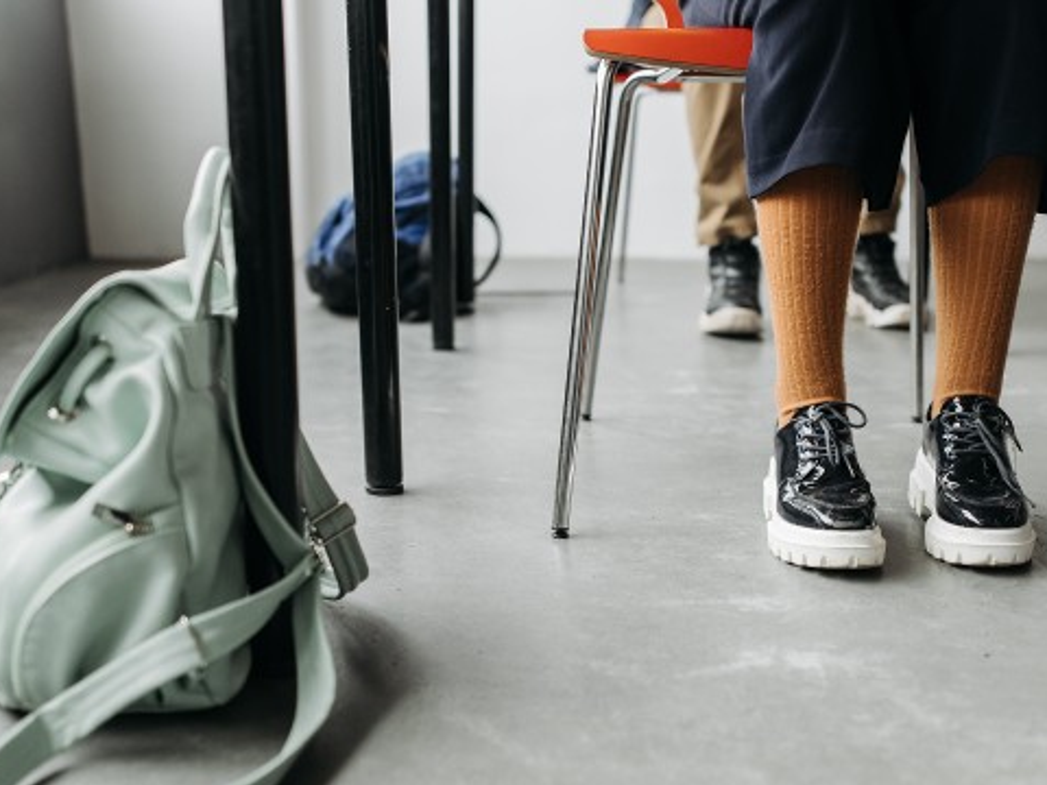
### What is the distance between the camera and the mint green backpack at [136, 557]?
About 1.32 m

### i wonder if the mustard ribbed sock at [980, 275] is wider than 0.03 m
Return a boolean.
True

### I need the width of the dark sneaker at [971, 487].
About 0.10 m

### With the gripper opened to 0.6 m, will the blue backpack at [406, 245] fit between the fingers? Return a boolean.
True

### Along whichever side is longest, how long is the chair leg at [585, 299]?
About 0.42 m

